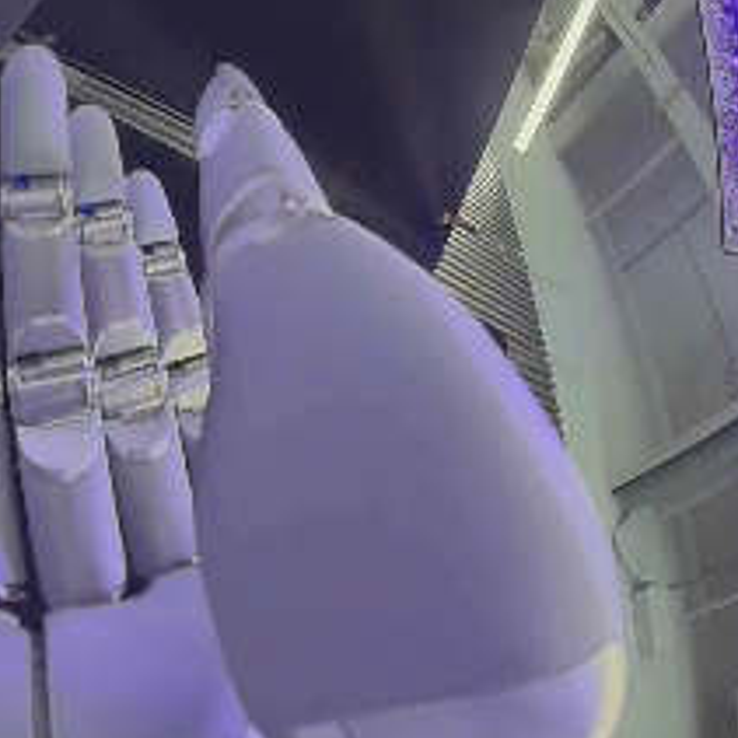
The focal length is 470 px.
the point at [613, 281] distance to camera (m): 2.8
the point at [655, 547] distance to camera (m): 1.8
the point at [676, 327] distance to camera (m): 2.5
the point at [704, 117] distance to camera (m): 1.9
